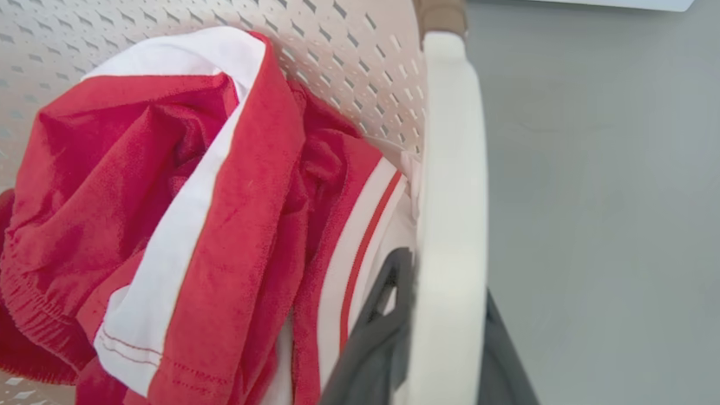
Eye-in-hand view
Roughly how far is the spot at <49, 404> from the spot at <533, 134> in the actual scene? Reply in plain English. Best guess: 0.27 metres.
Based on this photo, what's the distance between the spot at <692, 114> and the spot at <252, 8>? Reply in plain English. Approximately 0.21 metres.
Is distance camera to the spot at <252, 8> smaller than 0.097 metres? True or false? false
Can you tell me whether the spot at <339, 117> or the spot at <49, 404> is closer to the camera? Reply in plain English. Should be the spot at <339, 117>.
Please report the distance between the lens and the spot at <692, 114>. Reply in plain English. 0.19 metres or so.
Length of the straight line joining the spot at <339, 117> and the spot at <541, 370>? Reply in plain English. I'd say 0.15 metres.
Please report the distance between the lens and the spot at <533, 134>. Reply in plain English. Looks like 0.22 metres.
